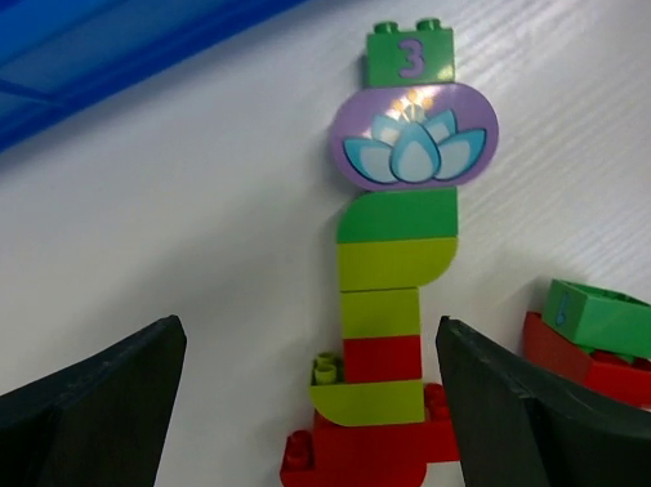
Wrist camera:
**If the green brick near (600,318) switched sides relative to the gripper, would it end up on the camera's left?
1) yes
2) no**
1

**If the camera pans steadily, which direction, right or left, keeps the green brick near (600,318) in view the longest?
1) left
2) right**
2

